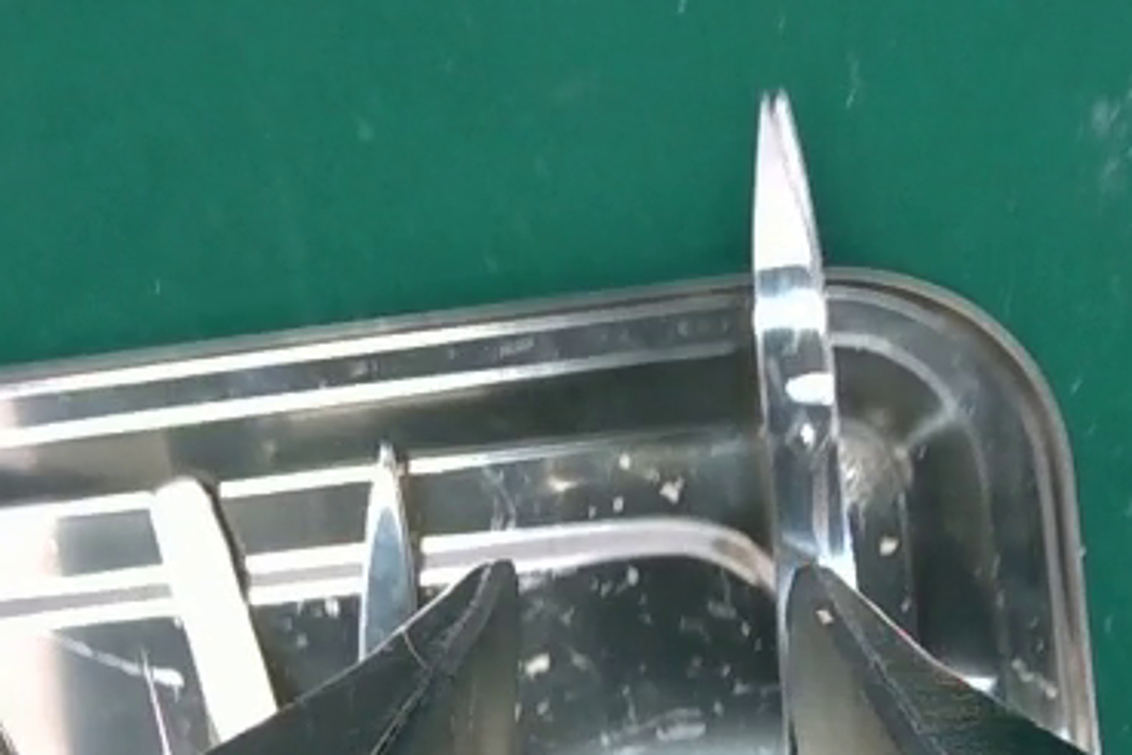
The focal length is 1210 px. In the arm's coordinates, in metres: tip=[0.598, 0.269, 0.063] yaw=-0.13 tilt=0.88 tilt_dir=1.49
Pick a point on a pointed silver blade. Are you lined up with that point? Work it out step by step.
Pointed silver blade: pixel (783, 296)
Where the gripper would land if lowered straight down: (670, 569)
Offset right in the picture: about 0.018 m
Offset up in the picture: about 0.042 m
Picture right, in the arm's axes = (cos(yaw), sin(yaw)) = (cos(-0.13), sin(-0.13)) = (0.992, -0.130)
Picture up, in the arm's axes = (-sin(yaw), cos(yaw)) = (0.130, 0.992)
Move = offset right * picture right + offset up * picture up = 0.018 * (0.992, -0.130) + 0.042 * (0.130, 0.992) = (0.023, 0.039) m
New position = tip + move = (0.598, 0.269) + (0.023, 0.039) = (0.621, 0.308) m
Length of the move = sqrt(0.023^2 + 0.039^2) = 0.045 m
Lined up (within 0.02 m)? 0.045 >= 0.02, so no
